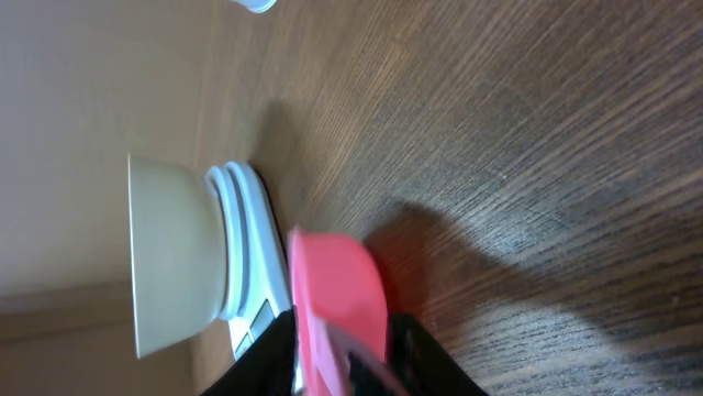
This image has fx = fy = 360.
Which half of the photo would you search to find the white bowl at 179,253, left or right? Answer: left
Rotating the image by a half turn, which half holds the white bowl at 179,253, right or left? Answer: right
